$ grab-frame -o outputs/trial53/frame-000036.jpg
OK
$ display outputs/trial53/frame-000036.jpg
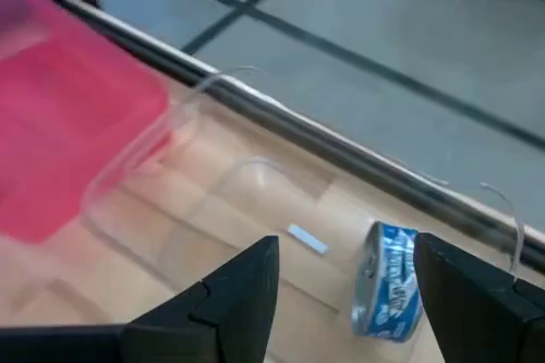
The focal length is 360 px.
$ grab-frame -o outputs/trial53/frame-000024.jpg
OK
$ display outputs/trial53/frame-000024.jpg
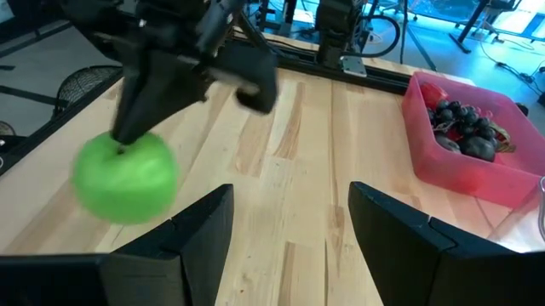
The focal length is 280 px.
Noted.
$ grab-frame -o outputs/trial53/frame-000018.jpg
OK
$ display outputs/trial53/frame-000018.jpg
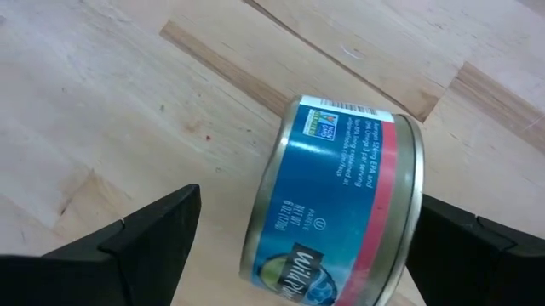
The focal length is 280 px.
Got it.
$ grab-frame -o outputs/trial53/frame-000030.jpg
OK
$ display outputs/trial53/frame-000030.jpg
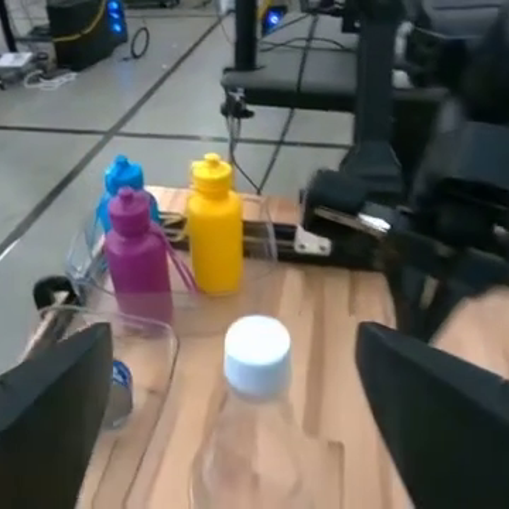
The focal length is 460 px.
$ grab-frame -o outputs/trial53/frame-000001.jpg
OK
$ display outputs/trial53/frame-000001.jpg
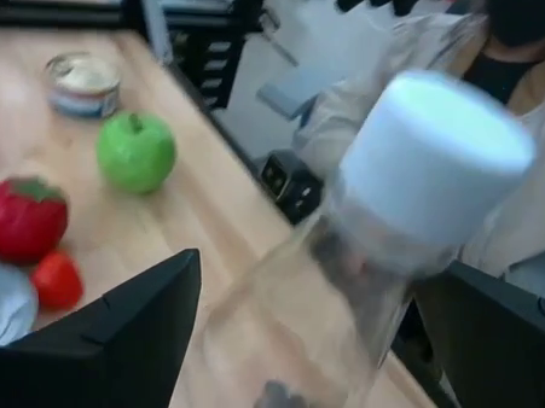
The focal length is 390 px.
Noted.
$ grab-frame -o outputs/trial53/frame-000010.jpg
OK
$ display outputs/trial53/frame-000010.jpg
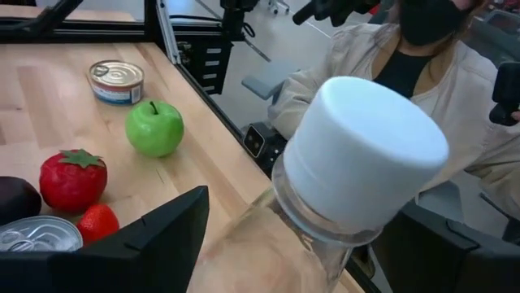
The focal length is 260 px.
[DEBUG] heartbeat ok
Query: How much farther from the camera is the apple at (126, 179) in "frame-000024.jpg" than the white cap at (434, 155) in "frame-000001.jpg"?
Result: 13.4cm.
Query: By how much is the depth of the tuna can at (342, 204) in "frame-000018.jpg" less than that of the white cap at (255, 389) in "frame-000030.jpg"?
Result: 12.6cm.
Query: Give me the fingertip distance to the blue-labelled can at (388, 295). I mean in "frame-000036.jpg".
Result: About 12.9cm.
